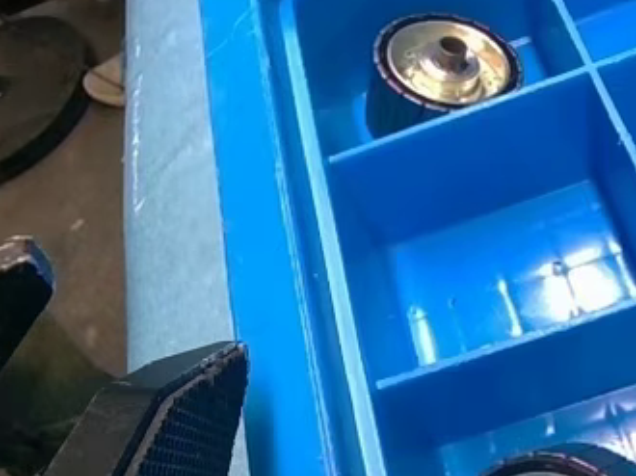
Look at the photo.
(1) How far does the point at (193, 103) lie from the point of view of this shot?
Solution: Roughly 24.0 cm
(2) How far does the point at (236, 191) lie from the point of view of this shot?
Solution: Roughly 14.3 cm
(3) How far does the point at (185, 170) lie from the point of view of this shot?
Solution: Roughly 22.6 cm
(4) How far does the point at (239, 26) lie from the point of view of this shot?
Solution: Roughly 16.5 cm
(5) How far does the point at (552, 459) lie from the point of view of this shot?
Solution: Roughly 11.5 cm
